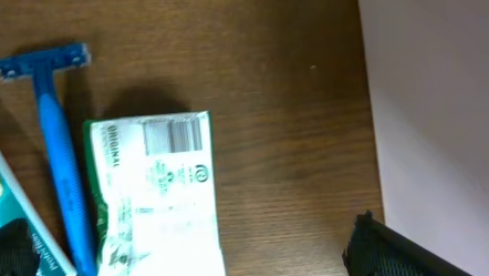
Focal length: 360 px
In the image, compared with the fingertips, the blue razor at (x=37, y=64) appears higher.
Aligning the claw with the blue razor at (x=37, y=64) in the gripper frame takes 7 centimetres to the left and 2 centimetres up.
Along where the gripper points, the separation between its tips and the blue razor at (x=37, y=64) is 9 centimetres.
